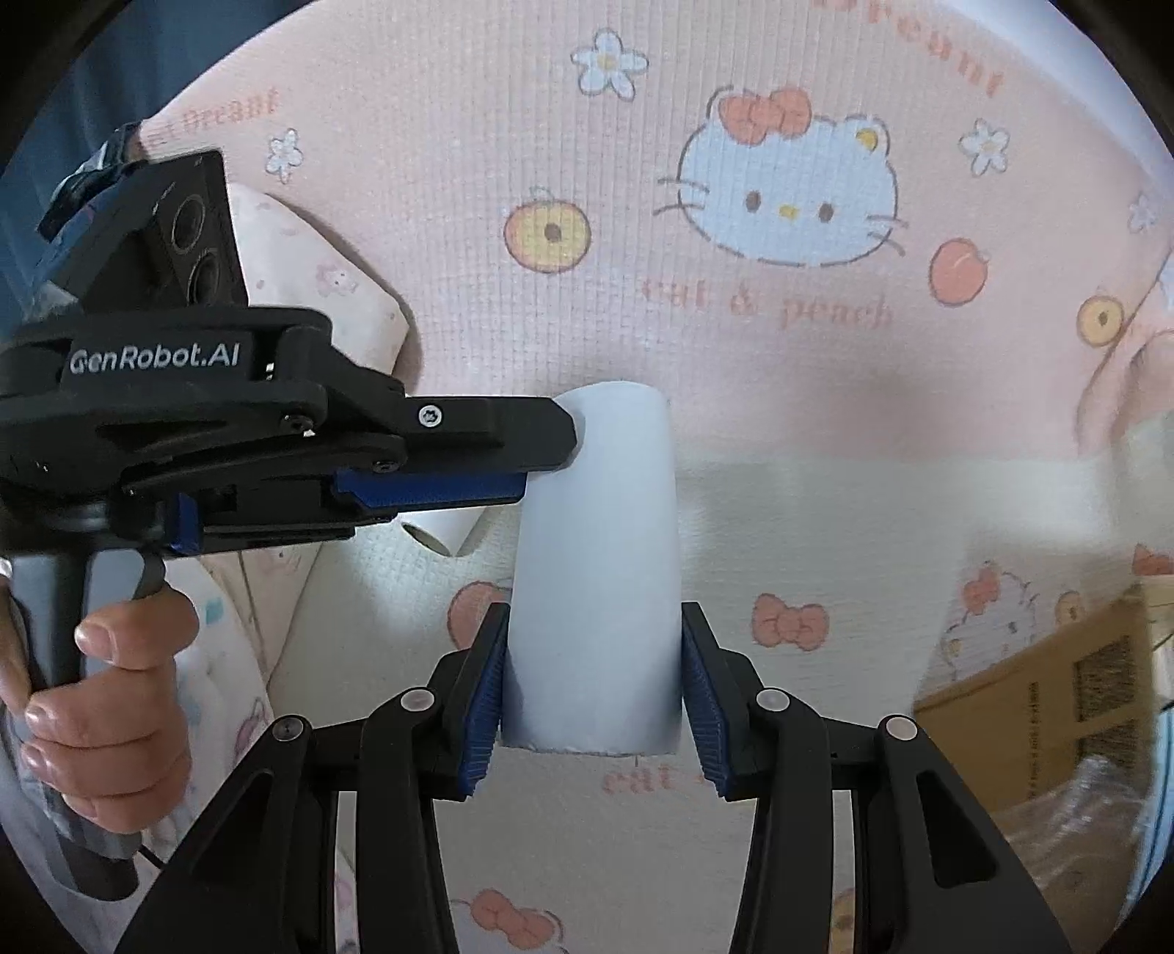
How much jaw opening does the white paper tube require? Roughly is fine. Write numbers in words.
four centimetres
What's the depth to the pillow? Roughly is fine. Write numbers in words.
twenty-eight centimetres
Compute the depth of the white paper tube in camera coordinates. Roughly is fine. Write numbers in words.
eleven centimetres
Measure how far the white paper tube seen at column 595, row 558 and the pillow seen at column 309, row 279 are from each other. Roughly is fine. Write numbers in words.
thirty-four centimetres
